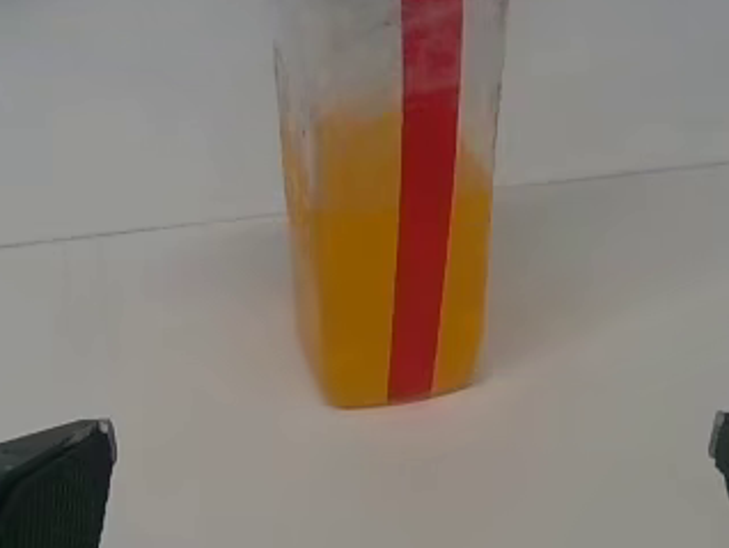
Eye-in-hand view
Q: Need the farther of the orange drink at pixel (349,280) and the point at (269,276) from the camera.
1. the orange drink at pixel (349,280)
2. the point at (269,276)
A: 2.
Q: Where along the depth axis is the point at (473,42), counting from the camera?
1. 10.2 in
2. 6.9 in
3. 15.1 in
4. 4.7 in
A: 2.
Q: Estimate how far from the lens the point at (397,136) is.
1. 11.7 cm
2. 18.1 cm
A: 2.
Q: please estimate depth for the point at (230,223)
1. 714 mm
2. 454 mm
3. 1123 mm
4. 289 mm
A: 4.
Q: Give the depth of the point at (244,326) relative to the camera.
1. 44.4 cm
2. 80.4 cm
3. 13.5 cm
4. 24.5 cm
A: 4.
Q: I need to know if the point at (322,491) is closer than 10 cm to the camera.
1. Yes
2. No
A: 2.
